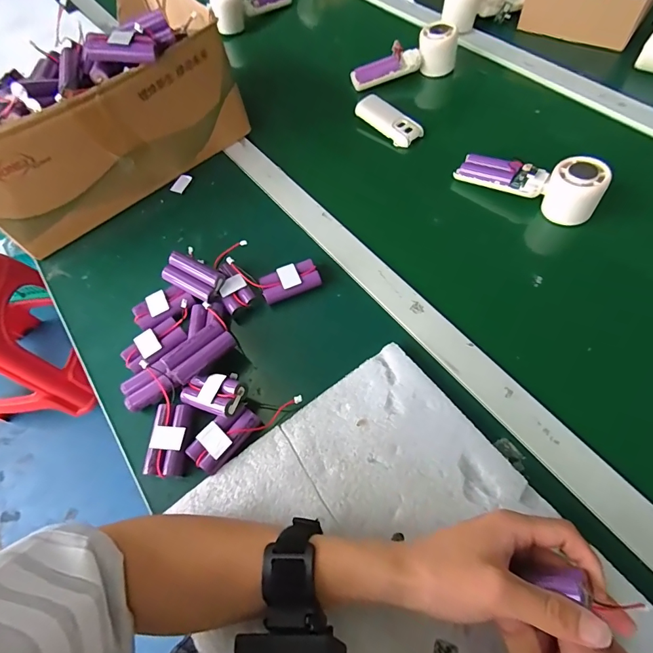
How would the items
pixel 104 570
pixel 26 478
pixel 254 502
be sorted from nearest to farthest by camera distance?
pixel 104 570 → pixel 254 502 → pixel 26 478

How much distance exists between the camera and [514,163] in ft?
1.555

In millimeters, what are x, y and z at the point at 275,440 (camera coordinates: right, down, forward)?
(-48, 106, 363)

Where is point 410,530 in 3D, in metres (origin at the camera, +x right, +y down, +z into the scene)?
(0.068, 0.165, 0.318)

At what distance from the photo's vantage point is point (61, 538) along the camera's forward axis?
255 mm

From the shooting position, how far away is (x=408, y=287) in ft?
1.451

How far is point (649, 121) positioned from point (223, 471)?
67.2cm

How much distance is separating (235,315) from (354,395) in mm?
168

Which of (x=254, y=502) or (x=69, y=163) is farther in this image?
(x=69, y=163)

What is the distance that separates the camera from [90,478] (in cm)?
112.9

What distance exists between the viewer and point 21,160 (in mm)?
419

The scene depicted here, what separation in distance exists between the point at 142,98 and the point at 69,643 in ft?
1.636

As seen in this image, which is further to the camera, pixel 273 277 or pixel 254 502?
pixel 273 277

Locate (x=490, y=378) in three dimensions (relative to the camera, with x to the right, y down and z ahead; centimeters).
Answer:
(15.8, 5.0, 38.0)

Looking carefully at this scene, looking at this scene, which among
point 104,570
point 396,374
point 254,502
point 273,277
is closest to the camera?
point 104,570

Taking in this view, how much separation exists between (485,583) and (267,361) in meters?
0.300

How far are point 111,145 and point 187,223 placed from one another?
0.393ft

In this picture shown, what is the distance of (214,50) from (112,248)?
276mm

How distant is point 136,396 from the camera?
15.40 inches

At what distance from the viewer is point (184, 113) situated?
50.2 cm

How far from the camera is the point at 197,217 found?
52.8 centimetres

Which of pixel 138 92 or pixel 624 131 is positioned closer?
pixel 138 92

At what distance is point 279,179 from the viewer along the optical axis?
543 mm
